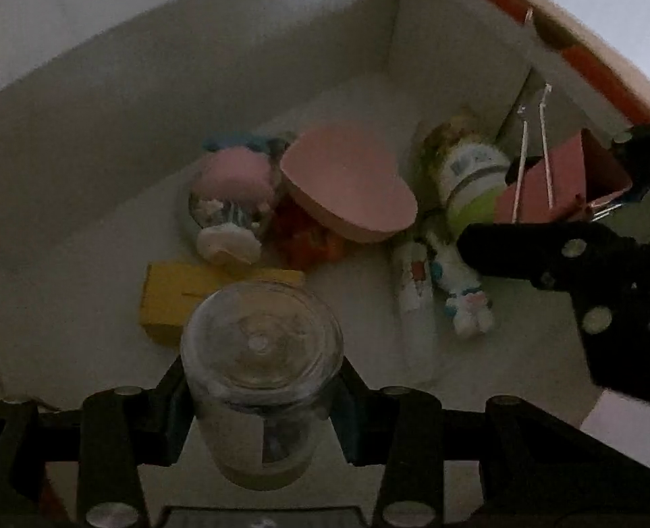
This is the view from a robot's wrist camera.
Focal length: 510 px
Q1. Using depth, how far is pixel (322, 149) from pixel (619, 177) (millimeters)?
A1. 149 millimeters

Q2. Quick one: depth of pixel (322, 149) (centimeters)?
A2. 24.9 centimeters

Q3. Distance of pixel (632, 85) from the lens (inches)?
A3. 59.3 inches

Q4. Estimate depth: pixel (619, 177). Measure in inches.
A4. 5.4 inches

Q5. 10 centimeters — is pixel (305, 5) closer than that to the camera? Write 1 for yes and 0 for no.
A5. 0

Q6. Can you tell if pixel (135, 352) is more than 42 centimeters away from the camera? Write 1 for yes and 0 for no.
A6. 0

